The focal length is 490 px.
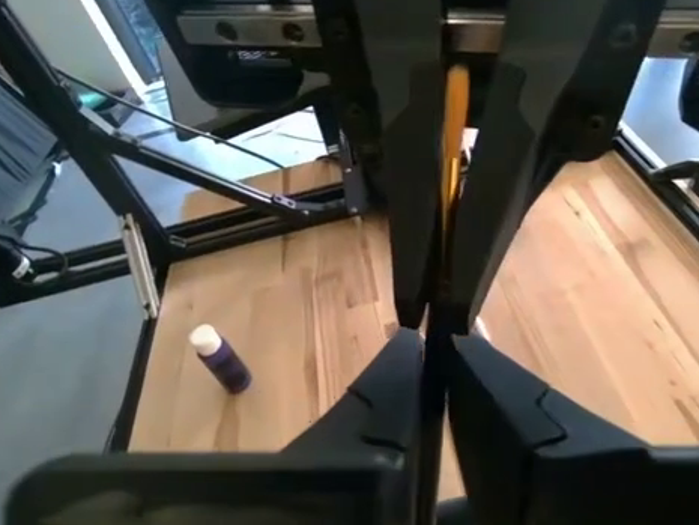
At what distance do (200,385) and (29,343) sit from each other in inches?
72.56

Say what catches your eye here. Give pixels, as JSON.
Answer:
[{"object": "paintbrush", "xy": [454, 110]}]

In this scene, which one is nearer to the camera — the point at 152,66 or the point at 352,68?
the point at 352,68

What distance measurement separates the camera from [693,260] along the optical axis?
0.546 meters

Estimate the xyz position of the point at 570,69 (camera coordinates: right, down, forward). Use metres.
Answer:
(0.043, -0.037, 0.091)

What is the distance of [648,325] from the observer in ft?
1.659

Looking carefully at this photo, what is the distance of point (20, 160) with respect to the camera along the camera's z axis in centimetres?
291.2

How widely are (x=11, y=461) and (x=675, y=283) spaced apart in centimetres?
196.4

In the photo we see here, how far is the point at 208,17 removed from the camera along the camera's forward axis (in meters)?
0.137

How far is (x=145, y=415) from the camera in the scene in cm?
60.5

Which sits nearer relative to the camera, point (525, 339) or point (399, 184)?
point (399, 184)

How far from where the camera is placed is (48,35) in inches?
126.37

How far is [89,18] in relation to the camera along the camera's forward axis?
3.184 meters

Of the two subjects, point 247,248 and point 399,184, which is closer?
point 399,184

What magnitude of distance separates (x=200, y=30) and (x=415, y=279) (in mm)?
103

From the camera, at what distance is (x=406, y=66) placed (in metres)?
0.100

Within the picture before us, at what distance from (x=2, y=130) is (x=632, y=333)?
3304mm

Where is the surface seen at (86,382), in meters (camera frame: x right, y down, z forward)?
(-0.942, 0.434, 1.838)
